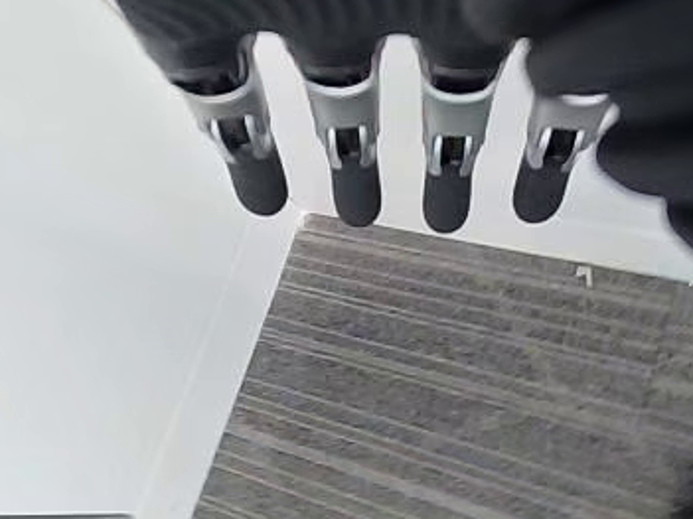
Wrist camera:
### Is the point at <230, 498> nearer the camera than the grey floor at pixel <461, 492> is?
No.

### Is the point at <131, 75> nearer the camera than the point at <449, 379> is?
Yes.

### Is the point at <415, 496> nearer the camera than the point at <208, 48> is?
No.

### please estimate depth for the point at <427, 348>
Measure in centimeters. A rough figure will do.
64cm.

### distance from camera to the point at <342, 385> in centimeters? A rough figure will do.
67cm.

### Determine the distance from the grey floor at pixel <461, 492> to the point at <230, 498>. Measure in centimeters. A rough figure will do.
26cm.

